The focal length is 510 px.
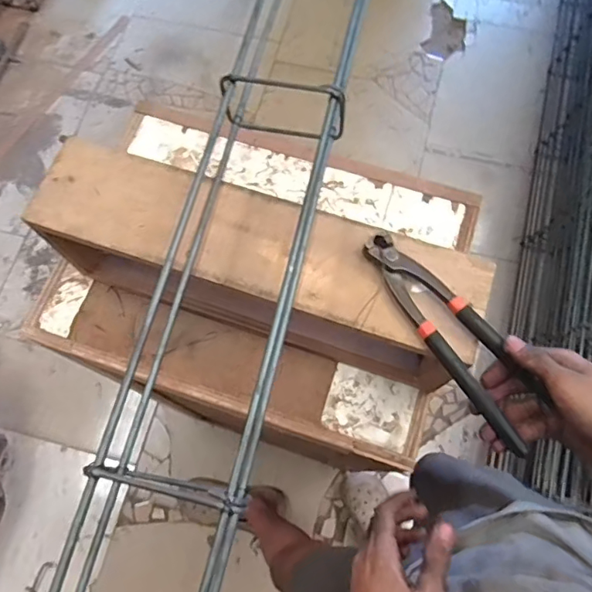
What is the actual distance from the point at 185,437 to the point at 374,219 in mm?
1064

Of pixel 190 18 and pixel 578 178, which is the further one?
pixel 190 18

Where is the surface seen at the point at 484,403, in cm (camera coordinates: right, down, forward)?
(15.4, 8.7, 41.4)

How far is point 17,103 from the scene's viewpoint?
1.938 meters

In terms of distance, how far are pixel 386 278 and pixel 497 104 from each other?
5.822ft

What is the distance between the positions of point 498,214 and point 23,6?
6.728ft

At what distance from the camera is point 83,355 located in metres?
0.618

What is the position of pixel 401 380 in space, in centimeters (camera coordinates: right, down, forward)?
(12.0, 9.6, 58.0)

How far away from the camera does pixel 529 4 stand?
6.752 ft

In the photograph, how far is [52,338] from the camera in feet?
2.029

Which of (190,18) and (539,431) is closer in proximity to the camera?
(539,431)

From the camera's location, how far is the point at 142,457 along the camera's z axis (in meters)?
1.437

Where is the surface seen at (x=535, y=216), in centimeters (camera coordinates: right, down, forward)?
(75.0, -25.0, 158.9)

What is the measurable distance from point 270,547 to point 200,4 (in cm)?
201.3

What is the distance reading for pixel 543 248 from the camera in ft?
4.845

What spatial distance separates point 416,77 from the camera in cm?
191.1

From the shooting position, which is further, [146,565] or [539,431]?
[146,565]

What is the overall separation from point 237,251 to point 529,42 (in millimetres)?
2002

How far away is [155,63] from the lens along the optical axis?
1987mm

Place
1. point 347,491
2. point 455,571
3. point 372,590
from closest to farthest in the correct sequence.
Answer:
point 372,590, point 455,571, point 347,491

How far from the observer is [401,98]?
1.882m

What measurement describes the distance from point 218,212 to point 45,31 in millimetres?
2054

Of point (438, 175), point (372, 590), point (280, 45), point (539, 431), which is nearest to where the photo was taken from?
point (372, 590)
